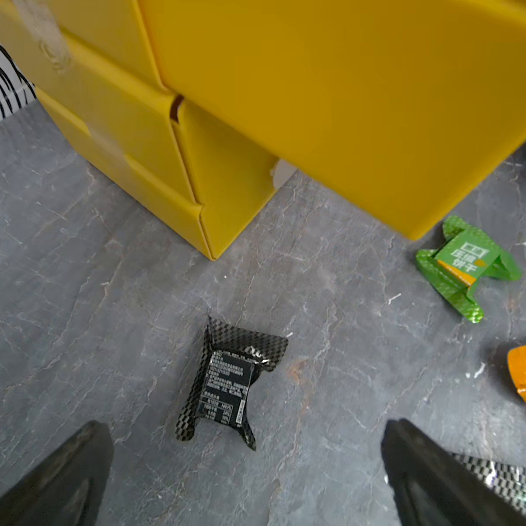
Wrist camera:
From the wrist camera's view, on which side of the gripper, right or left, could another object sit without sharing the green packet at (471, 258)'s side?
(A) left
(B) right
A
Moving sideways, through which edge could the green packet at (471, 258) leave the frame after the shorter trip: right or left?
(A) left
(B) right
B
